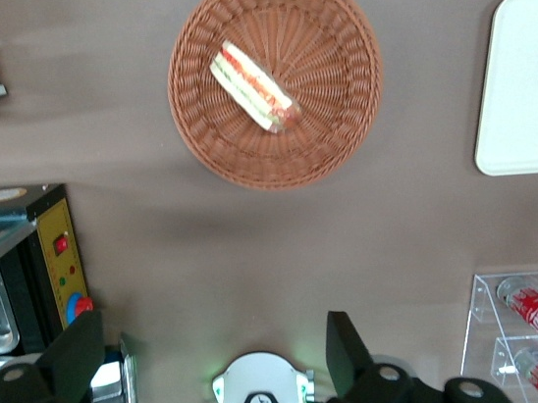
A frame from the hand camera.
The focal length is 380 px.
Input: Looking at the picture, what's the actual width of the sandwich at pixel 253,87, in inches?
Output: About 2.1 in
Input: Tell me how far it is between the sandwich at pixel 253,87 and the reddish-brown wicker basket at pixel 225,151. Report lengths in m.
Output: About 0.128 m
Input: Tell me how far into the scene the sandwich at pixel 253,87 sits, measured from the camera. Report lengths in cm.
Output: About 48.3 cm
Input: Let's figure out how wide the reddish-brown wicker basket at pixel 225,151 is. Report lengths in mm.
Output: About 293 mm
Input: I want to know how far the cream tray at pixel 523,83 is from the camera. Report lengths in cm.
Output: About 56.7 cm
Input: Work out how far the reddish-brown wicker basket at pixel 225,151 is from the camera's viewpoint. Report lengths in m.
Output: About 0.581 m
